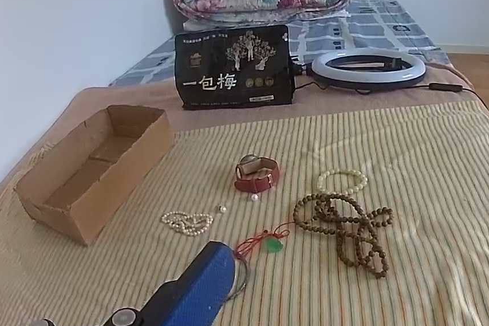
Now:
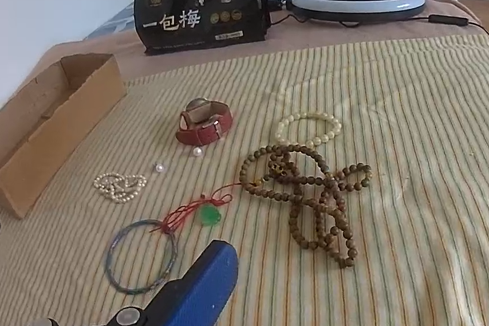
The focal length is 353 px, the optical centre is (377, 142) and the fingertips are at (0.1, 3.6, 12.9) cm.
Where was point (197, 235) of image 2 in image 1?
[265, 260]
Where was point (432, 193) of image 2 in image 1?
[437, 228]
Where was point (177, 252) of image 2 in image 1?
[249, 273]
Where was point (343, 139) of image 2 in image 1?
[370, 189]
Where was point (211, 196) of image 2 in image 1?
[273, 231]
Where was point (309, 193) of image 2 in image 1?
[349, 228]
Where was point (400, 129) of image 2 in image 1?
[411, 182]
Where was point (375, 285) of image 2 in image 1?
[402, 290]
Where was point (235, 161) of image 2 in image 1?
[287, 205]
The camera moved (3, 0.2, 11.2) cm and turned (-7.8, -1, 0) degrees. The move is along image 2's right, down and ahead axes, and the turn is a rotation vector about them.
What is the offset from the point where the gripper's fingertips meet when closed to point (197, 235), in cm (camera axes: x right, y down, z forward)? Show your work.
Same point in image 1: (265, 260)
Lens distortion: too large to triangulate
Depth by eye ≈ 24.5 cm
Right of the camera ≈ -14.1 cm
Down from the camera ≈ 7.3 cm
From the fingertips = (right, down, depth) - fingertips = (-14.1, 7.3, 24.5) - (0.1, 3.6, 12.9) = (-14.2, 3.7, 11.6) cm
Between the fingers? no
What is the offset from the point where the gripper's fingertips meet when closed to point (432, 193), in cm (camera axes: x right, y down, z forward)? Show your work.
Same point in image 1: (437, 228)
Lens distortion: too large to triangulate
Depth by eye ≈ 28.4 cm
Right of the camera = (x - centre x) × depth / focal length = (432 - 377) × 28.4 / 353 = 4.4 cm
Down from the camera = (y - centre y) × depth / focal length = (193 - 142) × 28.4 / 353 = 4.1 cm
From the fingertips = (right, down, depth) - fingertips = (4.4, 4.1, 28.4) - (0.1, 3.6, 12.9) = (4.3, 0.5, 15.5) cm
Between the fingers? no
